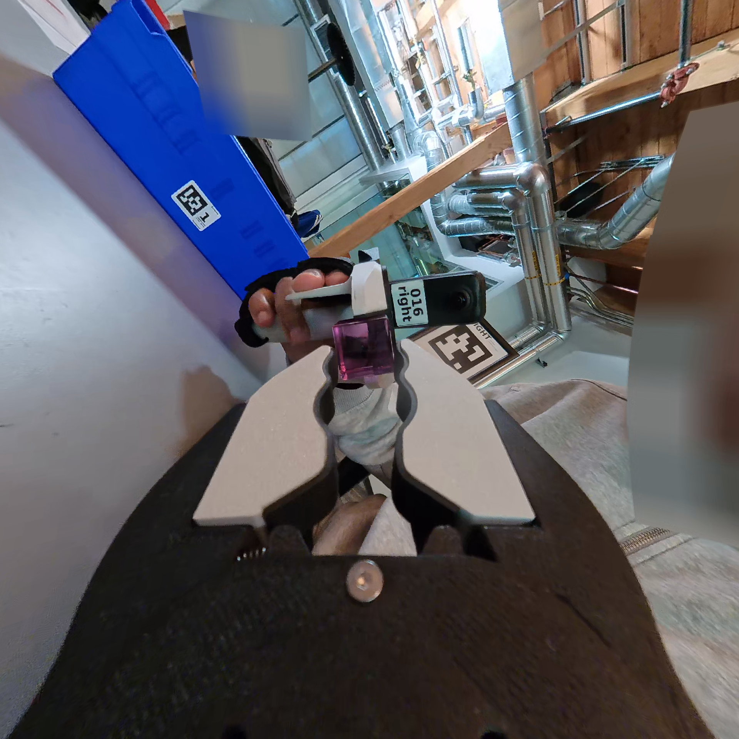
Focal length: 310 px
The camera is separated from the purple cube at pixel 363,351 by 5.5 inches.
Looking at pixel 457,675 and pixel 139,470, the camera sits closer to pixel 457,675.
In camera coordinates, pixel 578,72 has a depth of 101.0 inches.
The segment joining pixel 309,319 and the purple cube at pixel 363,351 has a length of 4.0 inches.
The z-distance from the camera to pixel 309,319 is 9.0 inches.
Between pixel 132,278 and pixel 511,457, the greater distance from the camera belongs to pixel 132,278.
A string stretched from pixel 457,675 to pixel 132,278 would measure 10.1 inches.
The distance from the camera to pixel 637,124 is 94.1 inches.
